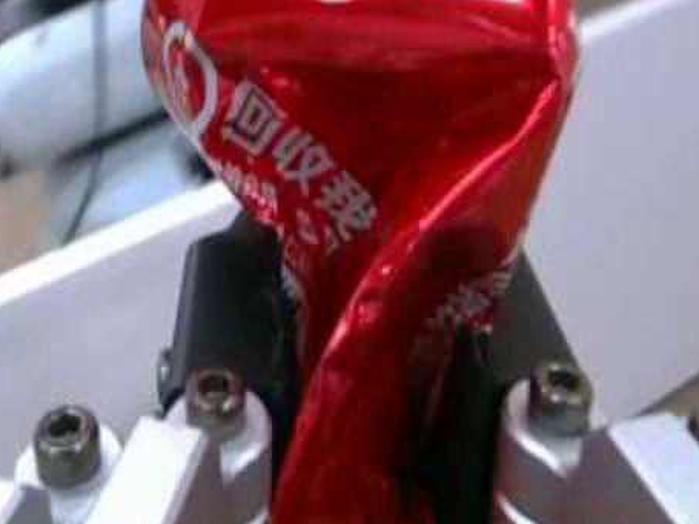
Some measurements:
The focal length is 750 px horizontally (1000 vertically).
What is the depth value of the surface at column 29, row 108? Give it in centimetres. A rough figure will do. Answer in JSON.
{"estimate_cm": 100}

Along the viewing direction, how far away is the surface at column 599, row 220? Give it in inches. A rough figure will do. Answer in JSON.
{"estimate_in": 31}

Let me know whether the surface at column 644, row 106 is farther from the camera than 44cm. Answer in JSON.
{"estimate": true}

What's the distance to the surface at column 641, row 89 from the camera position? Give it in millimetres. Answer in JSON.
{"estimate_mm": 765}

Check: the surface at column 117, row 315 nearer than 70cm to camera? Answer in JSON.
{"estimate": true}

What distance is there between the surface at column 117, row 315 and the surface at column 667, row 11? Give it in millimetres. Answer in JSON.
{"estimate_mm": 557}

